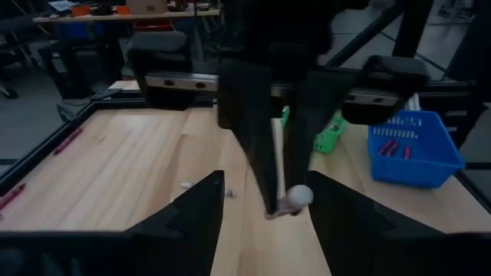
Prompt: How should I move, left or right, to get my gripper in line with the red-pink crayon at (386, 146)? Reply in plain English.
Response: Relative to the gripper, the red-pink crayon at (386, 146) is on the right.

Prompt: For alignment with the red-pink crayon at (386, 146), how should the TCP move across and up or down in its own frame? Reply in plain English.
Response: To line the gripper up with the red-pink crayon at (386, 146) in its own frame, it should move 9.5 inches to the right and 4.3 inches down.

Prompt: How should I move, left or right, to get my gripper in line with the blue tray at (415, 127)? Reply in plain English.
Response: Relative to the gripper, the blue tray at (415, 127) is on the right.

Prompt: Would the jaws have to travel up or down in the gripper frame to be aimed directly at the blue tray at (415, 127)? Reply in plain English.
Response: In the gripper's own frame, the vertical direction toward the blue tray at (415, 127) is down.

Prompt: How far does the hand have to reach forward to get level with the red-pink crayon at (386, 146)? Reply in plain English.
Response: The remaining forward travel before the fingers are even with the red-pink crayon at (386, 146) is 12.7 inches.

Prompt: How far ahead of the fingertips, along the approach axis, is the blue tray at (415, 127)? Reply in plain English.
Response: The approach-axis offset between the TCP and the blue tray at (415, 127) is 13.0 inches.

